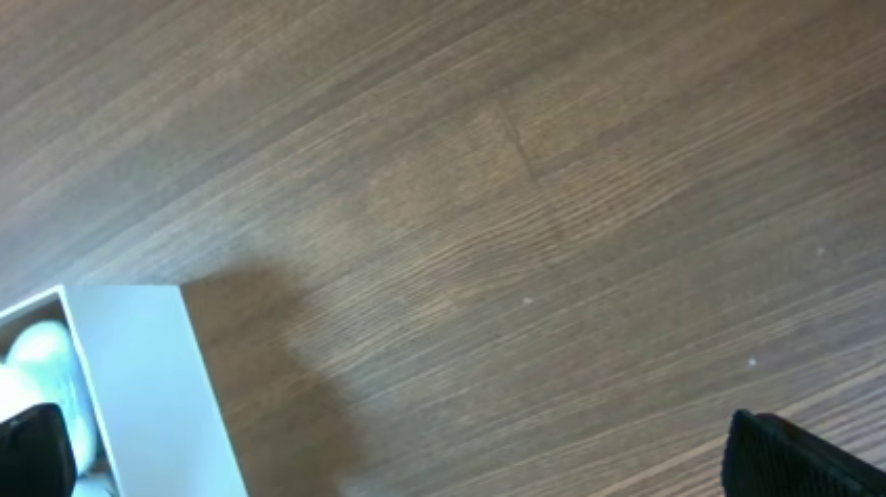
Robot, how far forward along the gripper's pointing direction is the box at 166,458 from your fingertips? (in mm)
Around 202mm to go.

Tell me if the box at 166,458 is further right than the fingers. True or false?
false

